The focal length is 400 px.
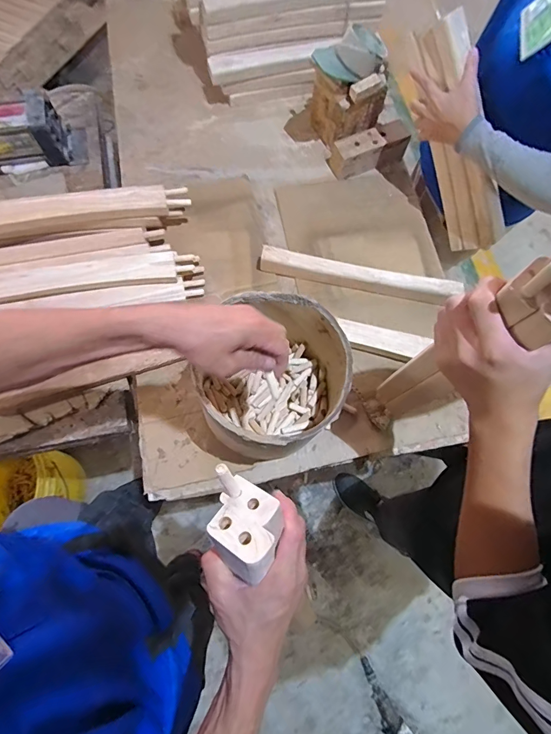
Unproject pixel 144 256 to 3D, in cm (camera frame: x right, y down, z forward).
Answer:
(-22.9, -19.3, 69.5)

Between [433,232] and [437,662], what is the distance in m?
1.254

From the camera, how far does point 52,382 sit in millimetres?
627

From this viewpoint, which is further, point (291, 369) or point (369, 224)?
point (369, 224)

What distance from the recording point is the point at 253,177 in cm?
83.2

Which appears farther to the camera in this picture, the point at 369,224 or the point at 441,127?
the point at 369,224

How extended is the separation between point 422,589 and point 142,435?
106.7cm

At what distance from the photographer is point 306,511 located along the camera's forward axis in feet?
4.423

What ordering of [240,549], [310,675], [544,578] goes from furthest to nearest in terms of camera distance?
[310,675], [544,578], [240,549]

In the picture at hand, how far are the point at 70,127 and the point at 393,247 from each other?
718mm

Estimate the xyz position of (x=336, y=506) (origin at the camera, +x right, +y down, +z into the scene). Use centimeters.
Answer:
(20.7, 47.8, 136.2)

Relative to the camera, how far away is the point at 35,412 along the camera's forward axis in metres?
0.656

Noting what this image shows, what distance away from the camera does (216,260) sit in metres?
0.767

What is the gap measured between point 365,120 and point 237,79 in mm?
292

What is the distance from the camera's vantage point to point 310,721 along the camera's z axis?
1178mm

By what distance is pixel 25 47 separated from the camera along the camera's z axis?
1575mm

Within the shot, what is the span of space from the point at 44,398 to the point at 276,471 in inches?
15.60

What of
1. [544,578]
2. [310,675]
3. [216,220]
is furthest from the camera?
[310,675]

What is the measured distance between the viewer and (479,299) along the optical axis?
33.1 cm

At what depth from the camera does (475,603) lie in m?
0.385

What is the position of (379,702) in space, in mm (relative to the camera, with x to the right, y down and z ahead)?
(308, 997, 1182)

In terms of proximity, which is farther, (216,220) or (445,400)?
(216,220)

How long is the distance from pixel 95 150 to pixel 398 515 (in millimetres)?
995
